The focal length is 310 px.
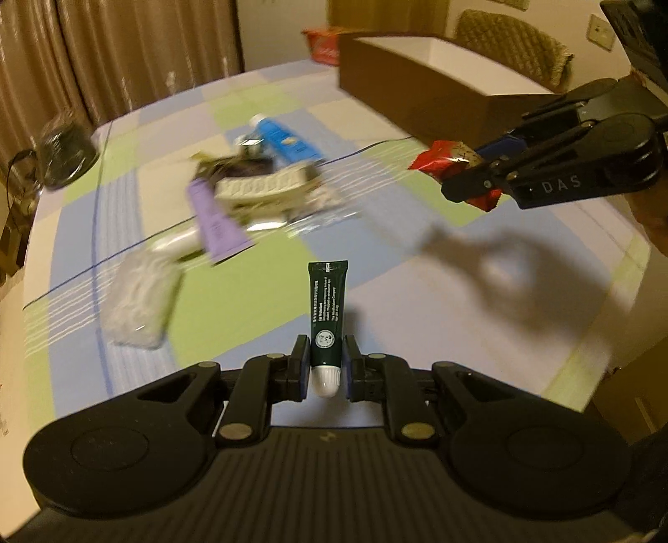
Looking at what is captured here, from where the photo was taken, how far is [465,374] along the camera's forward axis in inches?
3.28

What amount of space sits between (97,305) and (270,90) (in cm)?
48.5

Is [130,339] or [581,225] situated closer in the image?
[130,339]

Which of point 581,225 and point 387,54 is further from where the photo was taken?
point 387,54

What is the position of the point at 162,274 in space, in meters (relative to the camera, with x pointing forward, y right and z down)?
(0.243, -0.143, 0.007)

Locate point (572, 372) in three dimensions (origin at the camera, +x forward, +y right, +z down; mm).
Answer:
(197, 212, 92)

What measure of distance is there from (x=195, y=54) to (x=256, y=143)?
126.9 cm

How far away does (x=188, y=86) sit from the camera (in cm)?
122.2

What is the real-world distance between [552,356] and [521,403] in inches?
8.29

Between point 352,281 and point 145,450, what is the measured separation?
0.222 metres

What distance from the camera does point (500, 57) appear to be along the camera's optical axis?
0.672m

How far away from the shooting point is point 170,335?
9.00 inches

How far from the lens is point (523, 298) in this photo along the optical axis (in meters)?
0.245

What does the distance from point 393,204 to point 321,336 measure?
21.9cm

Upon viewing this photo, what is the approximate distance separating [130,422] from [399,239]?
10.54 inches

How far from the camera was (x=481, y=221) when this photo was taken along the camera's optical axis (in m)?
0.305

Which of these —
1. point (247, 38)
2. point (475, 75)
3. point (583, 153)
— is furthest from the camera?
point (247, 38)

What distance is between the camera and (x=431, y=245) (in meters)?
0.284

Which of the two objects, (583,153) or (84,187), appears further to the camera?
(84,187)

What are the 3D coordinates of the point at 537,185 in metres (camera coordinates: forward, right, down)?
(0.137, 0.113, -0.044)

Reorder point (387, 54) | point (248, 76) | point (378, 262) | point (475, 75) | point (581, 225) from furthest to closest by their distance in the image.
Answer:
point (248, 76) → point (475, 75) → point (387, 54) → point (581, 225) → point (378, 262)

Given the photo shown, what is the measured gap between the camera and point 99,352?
215 millimetres

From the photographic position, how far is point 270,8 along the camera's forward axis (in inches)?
32.39
